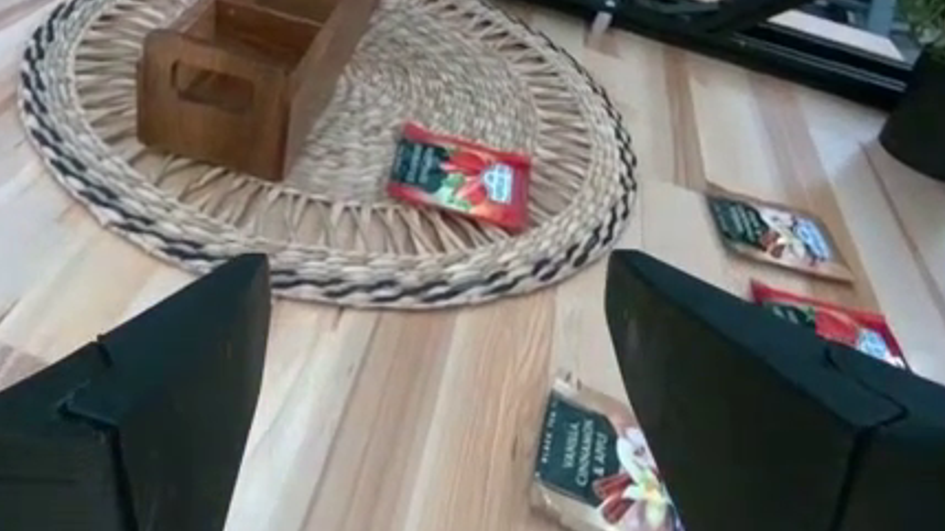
<question>Is the red tea sachet at x=459, y=177 on the left or right of the gripper as seen in the photo?</question>
<answer>right</answer>
<question>Camera distance of the red tea sachet at x=459, y=177, in inches?</question>
<answer>about 15.4 inches</answer>
